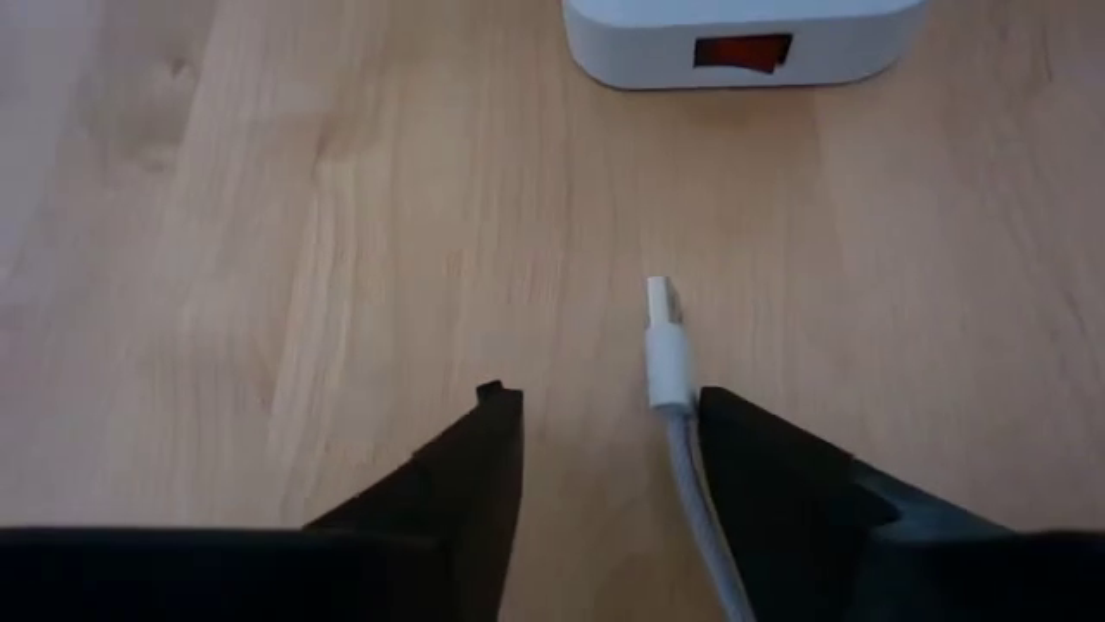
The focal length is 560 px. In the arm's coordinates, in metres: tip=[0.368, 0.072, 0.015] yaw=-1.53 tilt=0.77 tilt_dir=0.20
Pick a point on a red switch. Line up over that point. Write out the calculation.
Red switch: pixel (743, 50)
Going straight down, the gripper lands at: (612, 430)
Gap right in the picture: about 0.037 m
Gap up in the picture: about 0.087 m
Picture right, in the arm's axes = (cos(yaw), sin(yaw)) = (cos(-1.53), sin(-1.53)) = (0.041, -0.999)
Picture up, in the arm's axes = (-sin(yaw), cos(yaw)) = (0.999, 0.041)
Move = gap right * picture right + gap up * picture up = 0.037 * (0.041, -0.999) + 0.087 * (0.999, 0.041) = (0.088, -0.033) m
Goal = tip + move = (0.368, 0.072) + (0.088, -0.033) = (0.456, 0.039) m
Length of the move = sqrt(0.088^2 + (-0.033)^2) = 0.094 m
Already lined up (within 0.02 m)? 0.094 >= 0.02, so no
